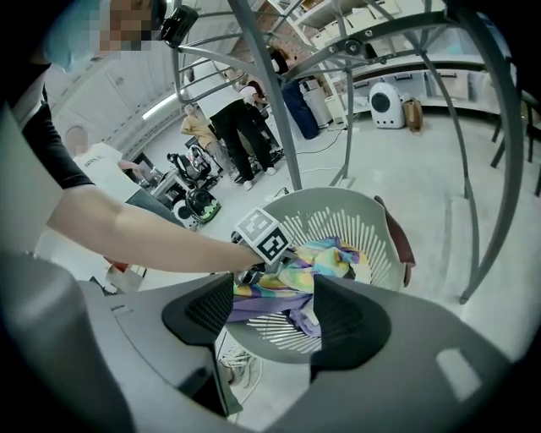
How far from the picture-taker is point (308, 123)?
4.789 feet

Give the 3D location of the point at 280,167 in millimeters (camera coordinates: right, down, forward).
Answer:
(84, -505, 1385)

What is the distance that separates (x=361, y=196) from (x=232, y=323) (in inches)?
12.82

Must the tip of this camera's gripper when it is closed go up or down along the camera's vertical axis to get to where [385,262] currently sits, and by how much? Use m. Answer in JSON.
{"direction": "down", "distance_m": 0.037}

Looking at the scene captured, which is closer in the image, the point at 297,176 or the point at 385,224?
the point at 385,224

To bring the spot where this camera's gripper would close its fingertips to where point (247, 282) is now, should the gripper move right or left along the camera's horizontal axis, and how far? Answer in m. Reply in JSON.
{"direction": "left", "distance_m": 0.050}

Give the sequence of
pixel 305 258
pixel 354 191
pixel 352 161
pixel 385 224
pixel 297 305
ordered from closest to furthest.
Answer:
pixel 385 224
pixel 354 191
pixel 297 305
pixel 305 258
pixel 352 161

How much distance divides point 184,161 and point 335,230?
241.4 cm

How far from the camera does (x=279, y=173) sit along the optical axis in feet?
4.192

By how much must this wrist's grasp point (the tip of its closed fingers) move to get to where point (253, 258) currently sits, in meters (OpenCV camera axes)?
(-0.031, 0.037, 0.133)

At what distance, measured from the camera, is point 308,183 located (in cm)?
86.9

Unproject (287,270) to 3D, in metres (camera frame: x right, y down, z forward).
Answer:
(0.043, 0.164, 0.342)

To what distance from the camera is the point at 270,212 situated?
35.8cm

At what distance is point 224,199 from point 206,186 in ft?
6.559

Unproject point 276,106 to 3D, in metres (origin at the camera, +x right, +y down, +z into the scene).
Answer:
(0.007, -0.186, 0.186)

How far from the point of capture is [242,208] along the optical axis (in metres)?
1.185

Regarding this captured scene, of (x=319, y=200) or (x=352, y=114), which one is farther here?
(x=352, y=114)

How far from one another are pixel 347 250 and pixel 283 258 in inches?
7.22

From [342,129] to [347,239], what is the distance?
4.819 feet

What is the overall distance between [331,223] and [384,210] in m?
0.177

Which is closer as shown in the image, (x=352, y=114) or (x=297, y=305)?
(x=297, y=305)

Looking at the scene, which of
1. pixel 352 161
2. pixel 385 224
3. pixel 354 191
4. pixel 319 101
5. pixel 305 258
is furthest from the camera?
pixel 319 101

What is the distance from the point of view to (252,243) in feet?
0.684

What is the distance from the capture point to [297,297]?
0.294 meters

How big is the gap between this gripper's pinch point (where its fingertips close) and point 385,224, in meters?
0.200

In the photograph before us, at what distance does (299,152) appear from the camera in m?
1.414

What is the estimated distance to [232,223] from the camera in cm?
108.4
